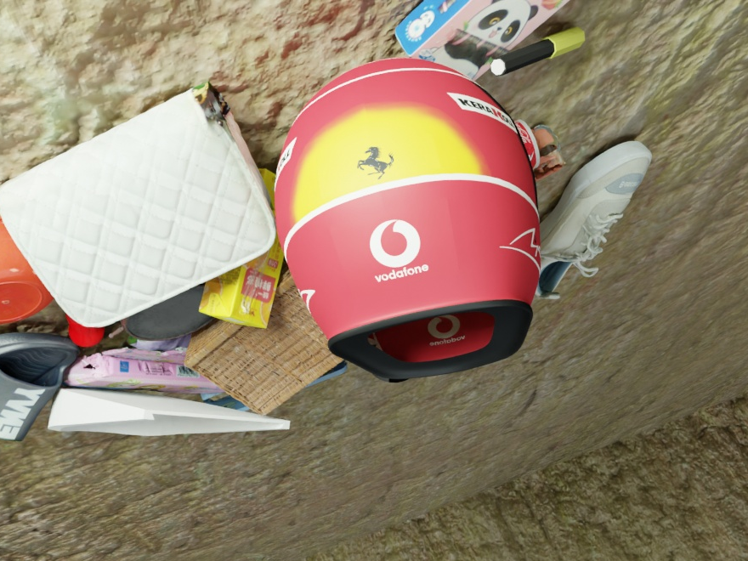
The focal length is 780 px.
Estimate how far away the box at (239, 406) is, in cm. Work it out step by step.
Edges: (202, 401), (347, 367)
Real size ≈ 20.8 cm
Size in the image = √((347 - 202)² + (401 - 367)²) = 149 px
Depth = focal length × real size / size in the image = 780 × 20.8 / 149 = 108.9 cm
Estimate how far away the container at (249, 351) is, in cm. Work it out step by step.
Edges: (187, 366), (297, 290)
Real size ≈ 13.8 cm
Size in the image = √((297 - 187)² + (366 - 290)²) = 134 px
Depth = focal length × real size / size in the image = 780 × 13.8 / 134 = 80.3 cm
